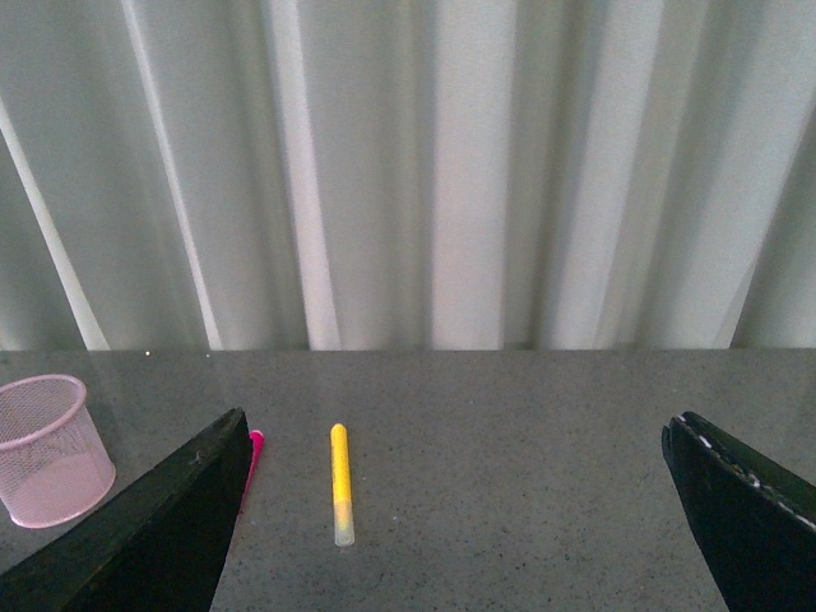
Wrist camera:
Compared with the jaws, is the yellow pen located at 341,474 on the left or the right?
a. right
b. left
b
Gripper-frame vertical error to the yellow pen located at 341,474?
a. up: 28.6 centimeters
b. down: 28.6 centimeters
b
if the hand moves 31 centimeters straight ahead, does it still fall short of the yellow pen located at 341,474
a. Yes
b. No
b
